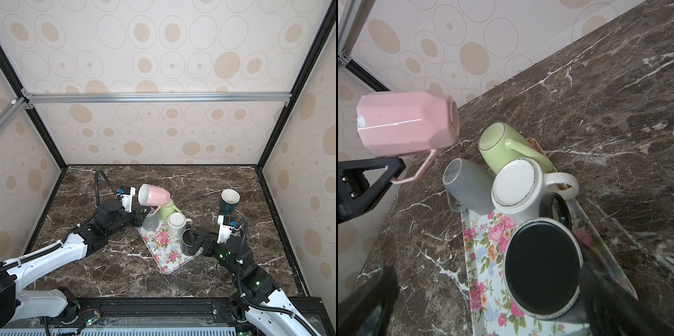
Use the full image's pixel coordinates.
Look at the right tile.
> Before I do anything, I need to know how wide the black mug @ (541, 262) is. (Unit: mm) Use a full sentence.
The span of the black mug @ (541, 262) from edge to edge is 75 millimeters.
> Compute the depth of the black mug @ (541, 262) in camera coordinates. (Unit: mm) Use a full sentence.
Measured from the camera, the black mug @ (541, 262) is 171 millimeters away.
